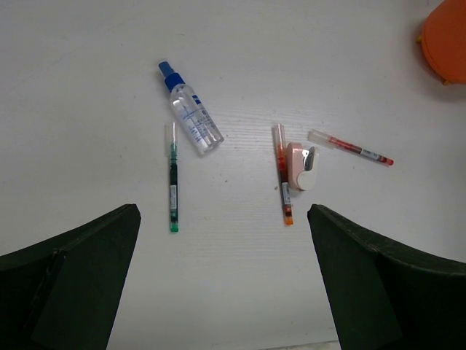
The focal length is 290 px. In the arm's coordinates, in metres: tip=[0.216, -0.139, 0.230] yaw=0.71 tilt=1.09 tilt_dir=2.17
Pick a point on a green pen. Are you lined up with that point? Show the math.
Green pen: at (172, 179)
Where the gripper would land, going straight down: (193, 224)
Offset right in the picture ≈ -0.027 m
Offset up in the picture ≈ 0.056 m
Picture right, in the arm's axes = (cos(yaw), sin(yaw)) = (cos(0.71), sin(0.71)) = (0.758, 0.652)
Picture up, in the arm's axes = (-sin(yaw), cos(yaw)) = (-0.652, 0.758)
Move = offset right × picture right + offset up × picture up = -0.027 × (0.758, 0.652) + 0.056 × (-0.652, 0.758) = (-0.057, 0.025) m
New position = tip + move = (0.216, -0.139) + (-0.057, 0.025) = (0.159, -0.114) m
Length of the move = √((-0.057)² + 0.025²) = 0.062 m
Lined up (within 0.02 m)? 0.062 ≥ 0.02, so no
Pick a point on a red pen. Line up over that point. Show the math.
Red pen: at (283, 176)
Where the gripper would land, going straight down: (193, 224)
Offset right in the picture ≈ 0.120 m
Offset up in the picture ≈ 0.066 m
Picture right, in the arm's axes = (cos(yaw), sin(yaw)) = (cos(0.71), sin(0.71)) = (0.758, 0.652)
Picture up, in the arm's axes = (-sin(yaw), cos(yaw)) = (-0.652, 0.758)
Move = offset right × picture right + offset up × picture up = 0.120 × (0.758, 0.652) + 0.066 × (-0.652, 0.758) = (0.048, 0.128) m
New position = tip + move = (0.216, -0.139) + (0.048, 0.128) = (0.264, -0.011) m
Length of the move = √(0.048² + 0.128²) = 0.137 m
Already lined up (within 0.02 m)? 0.137 ≥ 0.02, so no
